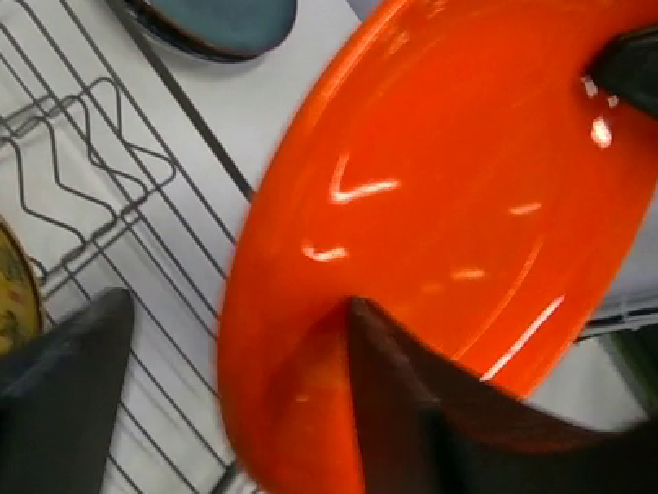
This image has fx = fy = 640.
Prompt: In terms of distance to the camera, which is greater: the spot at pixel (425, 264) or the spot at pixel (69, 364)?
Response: The spot at pixel (425, 264)

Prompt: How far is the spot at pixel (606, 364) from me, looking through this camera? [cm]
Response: Approximately 99.2 centimetres

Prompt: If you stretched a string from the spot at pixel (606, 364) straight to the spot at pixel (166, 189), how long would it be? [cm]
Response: Approximately 75.6 centimetres

